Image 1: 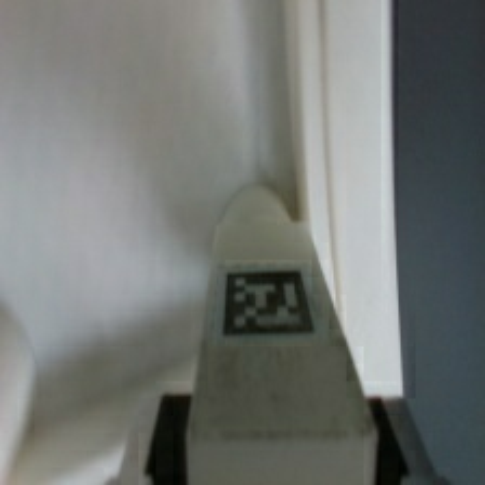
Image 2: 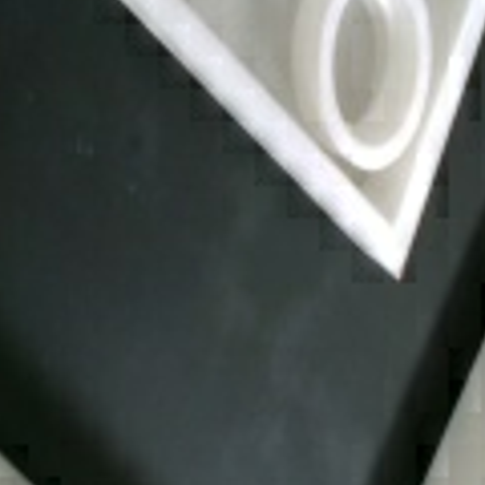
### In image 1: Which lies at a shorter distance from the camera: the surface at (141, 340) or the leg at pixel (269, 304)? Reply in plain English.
The leg at pixel (269, 304) is in front.

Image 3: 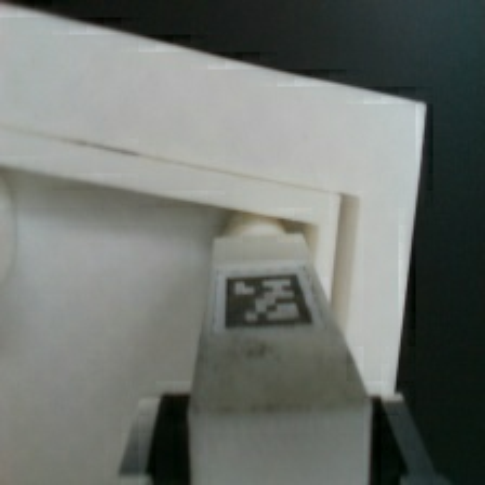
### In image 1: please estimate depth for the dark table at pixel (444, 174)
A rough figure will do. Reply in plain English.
It's roughly 15 centimeters from the lens.

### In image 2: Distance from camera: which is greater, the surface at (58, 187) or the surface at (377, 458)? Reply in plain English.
The surface at (377, 458) sits farther back.

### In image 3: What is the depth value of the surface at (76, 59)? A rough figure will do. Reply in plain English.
Estimated at 11 centimeters.

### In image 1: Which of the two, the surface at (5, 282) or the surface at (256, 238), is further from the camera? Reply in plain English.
The more distant is the surface at (5, 282).

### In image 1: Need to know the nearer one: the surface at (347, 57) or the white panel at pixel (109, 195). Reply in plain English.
The surface at (347, 57) is nearer.

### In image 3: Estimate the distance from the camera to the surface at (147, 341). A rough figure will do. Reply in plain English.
Roughly 15 centimeters.

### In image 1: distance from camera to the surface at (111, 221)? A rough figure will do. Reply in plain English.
About 14 centimeters from the camera.

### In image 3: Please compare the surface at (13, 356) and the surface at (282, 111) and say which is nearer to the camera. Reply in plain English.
The closer one is the surface at (282, 111).

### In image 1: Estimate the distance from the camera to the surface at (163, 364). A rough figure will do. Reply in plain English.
Depth: 15 centimeters.

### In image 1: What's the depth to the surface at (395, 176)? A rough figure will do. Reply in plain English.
Roughly 15 centimeters.

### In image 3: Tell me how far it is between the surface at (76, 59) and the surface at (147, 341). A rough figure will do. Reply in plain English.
About 7 centimeters apart.

